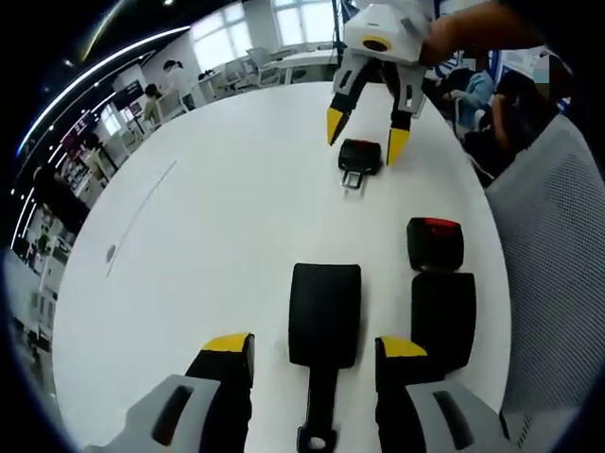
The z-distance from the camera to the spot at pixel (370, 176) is 0.237 meters.
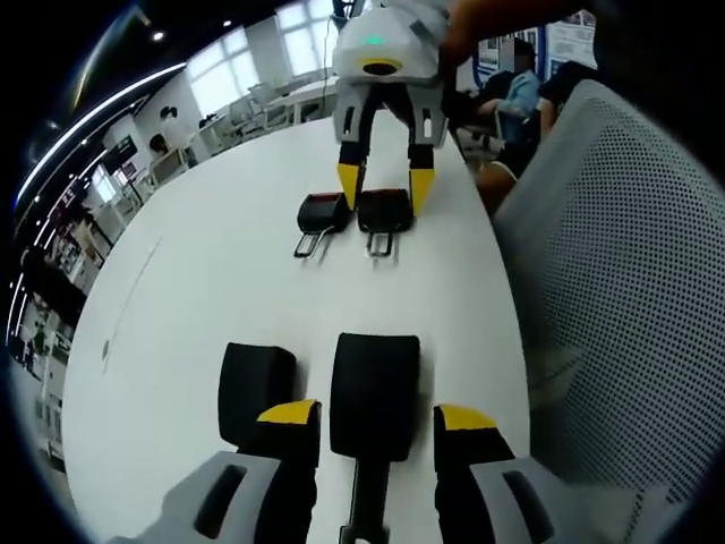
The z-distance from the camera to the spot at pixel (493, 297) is 0.180 meters.
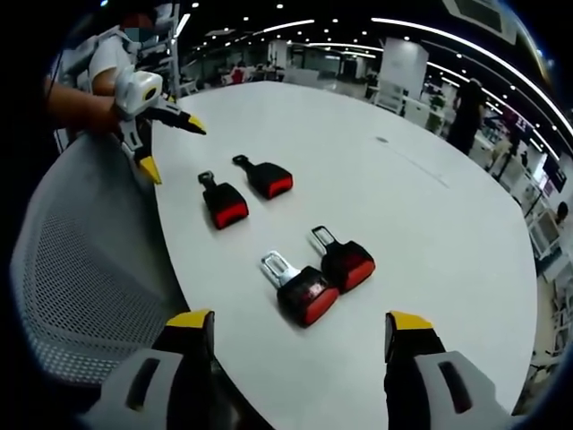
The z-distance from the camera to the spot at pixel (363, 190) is 0.329 meters.
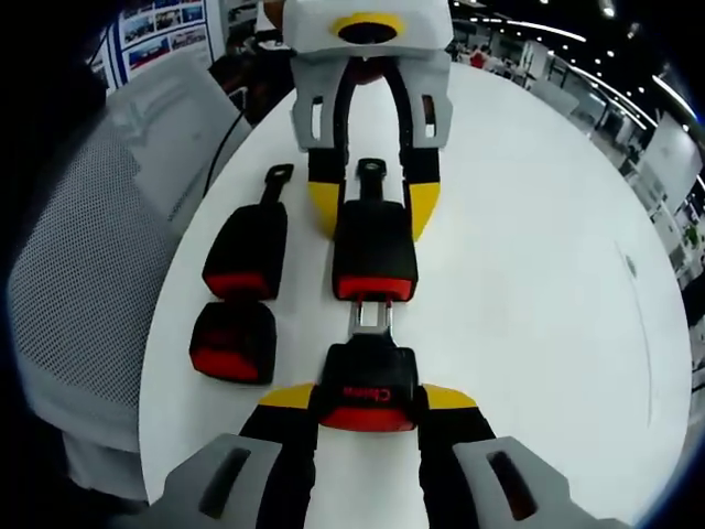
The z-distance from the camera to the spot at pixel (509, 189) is 0.233 meters.
